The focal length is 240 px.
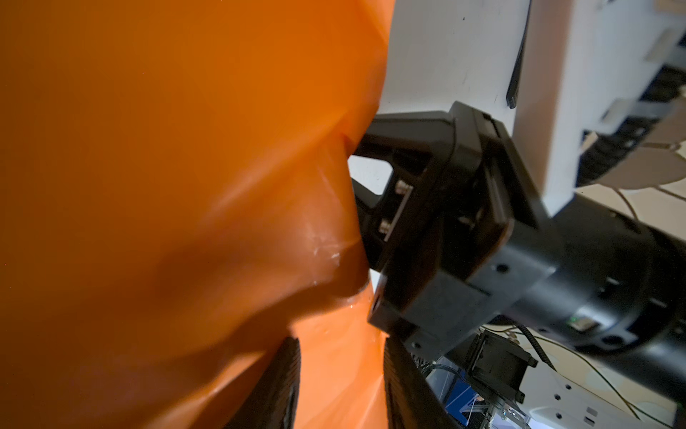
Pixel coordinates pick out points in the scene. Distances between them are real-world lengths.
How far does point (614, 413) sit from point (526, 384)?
0.265ft

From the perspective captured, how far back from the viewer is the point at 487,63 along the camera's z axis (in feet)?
0.988

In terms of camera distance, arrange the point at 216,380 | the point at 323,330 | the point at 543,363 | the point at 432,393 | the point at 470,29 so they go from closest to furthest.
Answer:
the point at 432,393 → the point at 216,380 → the point at 323,330 → the point at 470,29 → the point at 543,363

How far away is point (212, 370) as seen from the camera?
0.089 m

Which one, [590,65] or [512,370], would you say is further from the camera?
[512,370]

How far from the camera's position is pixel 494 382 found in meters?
0.351

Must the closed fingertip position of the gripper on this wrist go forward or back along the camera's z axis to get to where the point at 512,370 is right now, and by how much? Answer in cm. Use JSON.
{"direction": "forward", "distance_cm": 25.2}

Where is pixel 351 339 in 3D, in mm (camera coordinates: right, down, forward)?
(5, 64, 130)

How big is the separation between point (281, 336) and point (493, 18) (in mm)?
377

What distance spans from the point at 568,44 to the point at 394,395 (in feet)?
0.361

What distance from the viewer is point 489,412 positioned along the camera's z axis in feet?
1.139

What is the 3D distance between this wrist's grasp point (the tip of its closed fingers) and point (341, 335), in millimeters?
32

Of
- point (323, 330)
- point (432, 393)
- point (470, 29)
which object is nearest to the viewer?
point (432, 393)

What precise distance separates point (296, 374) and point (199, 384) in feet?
0.114

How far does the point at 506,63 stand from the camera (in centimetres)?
33.9

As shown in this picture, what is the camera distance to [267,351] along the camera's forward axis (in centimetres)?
10.0

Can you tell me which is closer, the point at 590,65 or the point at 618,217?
the point at 590,65

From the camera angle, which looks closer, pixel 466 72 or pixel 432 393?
pixel 432 393

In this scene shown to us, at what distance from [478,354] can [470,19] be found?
1.403 feet

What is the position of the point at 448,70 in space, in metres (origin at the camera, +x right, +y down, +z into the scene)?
(0.109, -0.137, 0.245)

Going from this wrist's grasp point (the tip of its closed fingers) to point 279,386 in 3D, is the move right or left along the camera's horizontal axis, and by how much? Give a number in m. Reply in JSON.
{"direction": "left", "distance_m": 0.018}

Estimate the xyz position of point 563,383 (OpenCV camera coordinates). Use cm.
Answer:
(29.0, 20.8, 31.1)

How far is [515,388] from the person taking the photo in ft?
1.098

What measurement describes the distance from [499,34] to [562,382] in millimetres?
429

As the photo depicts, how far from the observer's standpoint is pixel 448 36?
8.99 inches

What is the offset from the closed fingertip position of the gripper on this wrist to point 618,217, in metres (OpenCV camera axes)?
(0.111, -0.049, 0.000)

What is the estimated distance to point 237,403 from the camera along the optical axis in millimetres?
94
